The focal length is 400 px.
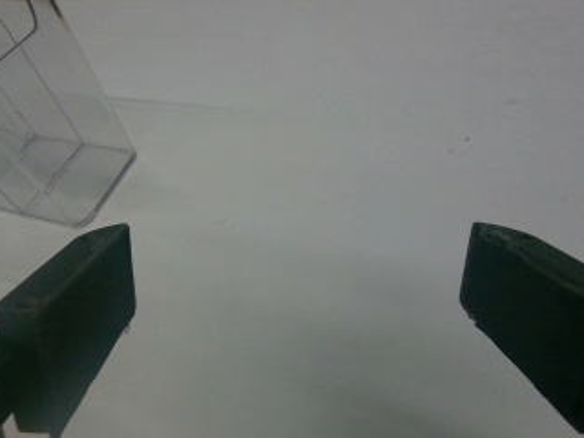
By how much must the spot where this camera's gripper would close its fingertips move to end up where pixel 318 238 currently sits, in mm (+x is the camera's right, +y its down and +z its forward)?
(12, 2, 70)

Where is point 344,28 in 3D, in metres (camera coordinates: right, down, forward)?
(0.037, -0.138, 0.289)

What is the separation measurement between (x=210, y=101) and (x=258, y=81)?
0.034 meters

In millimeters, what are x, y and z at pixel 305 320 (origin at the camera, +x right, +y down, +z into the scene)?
(5, 40, 160)

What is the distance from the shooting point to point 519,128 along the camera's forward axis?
21.1cm

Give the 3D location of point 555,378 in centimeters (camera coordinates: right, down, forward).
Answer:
(4.7, 2.8, 7.4)

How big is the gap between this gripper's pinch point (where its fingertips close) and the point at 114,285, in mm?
50

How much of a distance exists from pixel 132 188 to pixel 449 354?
173 mm

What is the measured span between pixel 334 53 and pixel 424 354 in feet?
0.667

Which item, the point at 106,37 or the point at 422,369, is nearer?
the point at 422,369

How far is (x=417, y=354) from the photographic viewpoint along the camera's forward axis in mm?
148

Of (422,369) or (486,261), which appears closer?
(486,261)

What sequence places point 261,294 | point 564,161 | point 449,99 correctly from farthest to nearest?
point 449,99
point 564,161
point 261,294

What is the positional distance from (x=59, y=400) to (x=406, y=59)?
26.0cm

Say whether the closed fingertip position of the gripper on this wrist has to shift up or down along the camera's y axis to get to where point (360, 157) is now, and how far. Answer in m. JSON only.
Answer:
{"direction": "up", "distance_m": 0.038}

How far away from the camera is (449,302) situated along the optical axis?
0.159m

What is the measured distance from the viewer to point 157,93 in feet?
0.875

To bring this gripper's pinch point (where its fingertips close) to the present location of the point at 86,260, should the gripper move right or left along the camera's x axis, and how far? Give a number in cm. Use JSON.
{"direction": "left", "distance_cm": 3.8}

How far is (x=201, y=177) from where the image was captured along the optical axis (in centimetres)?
21.3

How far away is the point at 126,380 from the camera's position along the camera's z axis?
0.494 feet

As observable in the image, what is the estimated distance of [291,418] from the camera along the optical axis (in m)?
0.138

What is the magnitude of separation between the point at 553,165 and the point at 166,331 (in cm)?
19.1

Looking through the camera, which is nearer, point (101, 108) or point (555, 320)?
point (555, 320)

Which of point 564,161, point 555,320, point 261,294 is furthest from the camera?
point 564,161

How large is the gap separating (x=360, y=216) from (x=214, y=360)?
9.1cm

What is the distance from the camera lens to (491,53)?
25.0 centimetres

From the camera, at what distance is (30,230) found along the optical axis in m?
0.203
